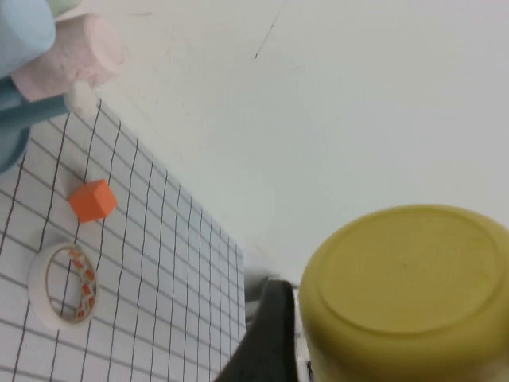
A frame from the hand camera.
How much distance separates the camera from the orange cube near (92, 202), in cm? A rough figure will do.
56 cm
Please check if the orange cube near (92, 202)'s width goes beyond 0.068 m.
No
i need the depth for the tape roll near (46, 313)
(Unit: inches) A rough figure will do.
19 in
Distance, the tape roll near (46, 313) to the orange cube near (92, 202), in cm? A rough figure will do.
14 cm
